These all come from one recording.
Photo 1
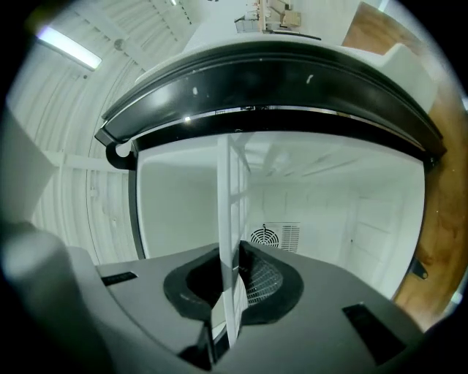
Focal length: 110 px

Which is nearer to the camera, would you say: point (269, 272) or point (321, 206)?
point (269, 272)
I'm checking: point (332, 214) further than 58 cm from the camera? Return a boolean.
False
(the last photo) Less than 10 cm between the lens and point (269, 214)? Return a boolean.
False
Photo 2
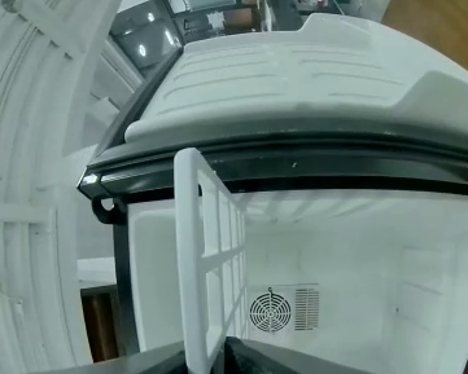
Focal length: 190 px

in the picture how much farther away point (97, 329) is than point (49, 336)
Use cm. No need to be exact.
40
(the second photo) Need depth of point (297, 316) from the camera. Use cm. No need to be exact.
32
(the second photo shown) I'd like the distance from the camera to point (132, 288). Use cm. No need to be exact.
17
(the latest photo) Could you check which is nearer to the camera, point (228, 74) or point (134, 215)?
point (134, 215)
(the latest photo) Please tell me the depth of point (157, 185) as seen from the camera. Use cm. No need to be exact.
16
